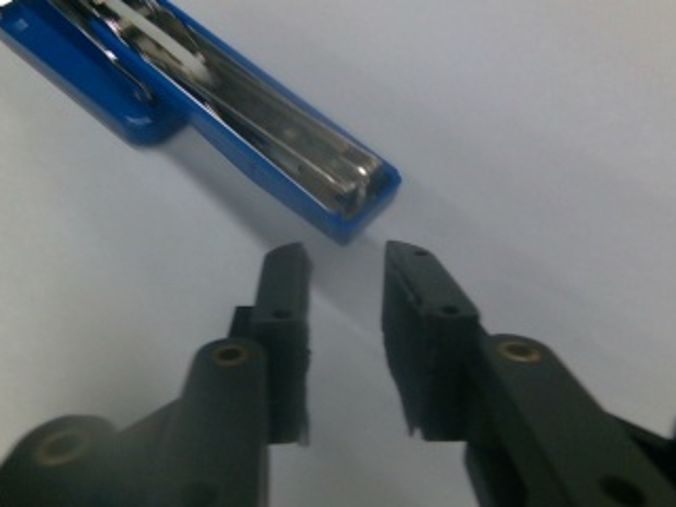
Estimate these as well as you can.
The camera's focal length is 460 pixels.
> At what distance from the camera does the stapler at (205,108) appear, in centimeters? Roughly is fine. Digits only.
13
> For the log: distance between the stapler at (205,108) and the spot at (514,125), in centimeters? Roughly is fine. Digits only.
11
> Can you tell how far the spot at (180,271) is from the camera, in centimeters? Roughly is fine. Digits only.
14
> What is the depth value of the spot at (165,400), in centimeters? Roughly is fine. Digits only.
12
> how far is the spot at (180,271) from the spot at (66,170) in real life
(Unit: centimeters) Roughly is fine. Digits only.
6
